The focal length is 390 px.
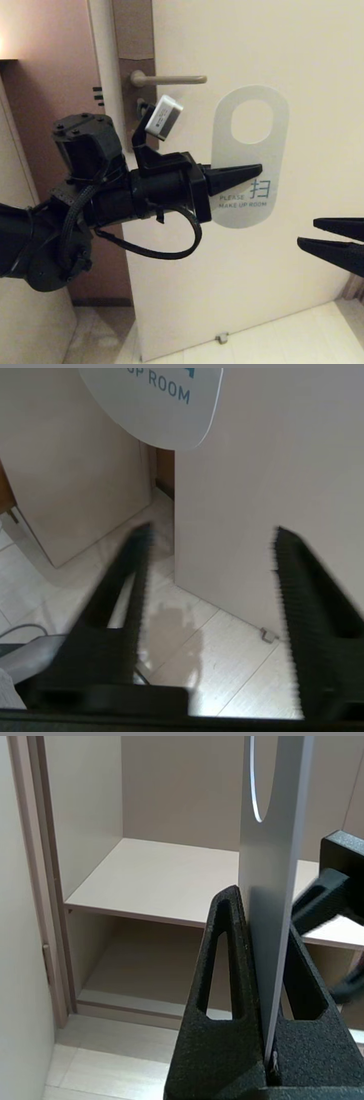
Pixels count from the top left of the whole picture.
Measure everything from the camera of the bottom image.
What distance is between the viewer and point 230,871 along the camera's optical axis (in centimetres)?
118.3

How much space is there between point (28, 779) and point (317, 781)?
0.77 metres

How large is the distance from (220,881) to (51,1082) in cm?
68.6

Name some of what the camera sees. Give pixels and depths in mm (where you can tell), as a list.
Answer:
- sign (275,815)
- closet shelf (160,876): 1139 mm

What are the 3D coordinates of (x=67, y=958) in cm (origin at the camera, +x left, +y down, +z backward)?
(29.8, 10.4, -104.6)

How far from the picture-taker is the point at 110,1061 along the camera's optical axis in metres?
1.06

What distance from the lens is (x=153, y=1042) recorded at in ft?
3.66

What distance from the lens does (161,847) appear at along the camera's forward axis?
1.28 m

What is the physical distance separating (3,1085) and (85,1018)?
40.4 cm

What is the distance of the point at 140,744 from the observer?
3.809ft

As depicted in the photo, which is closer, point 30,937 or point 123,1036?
point 30,937

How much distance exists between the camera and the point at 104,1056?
41.98 inches

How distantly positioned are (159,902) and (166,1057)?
0.43 meters

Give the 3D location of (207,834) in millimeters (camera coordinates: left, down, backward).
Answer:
(-84, -273, -1270)

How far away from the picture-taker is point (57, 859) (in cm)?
91.7

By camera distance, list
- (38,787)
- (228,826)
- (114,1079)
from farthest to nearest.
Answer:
(228,826) → (114,1079) → (38,787)

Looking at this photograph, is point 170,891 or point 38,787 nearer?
point 38,787

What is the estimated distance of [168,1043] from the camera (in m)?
1.12
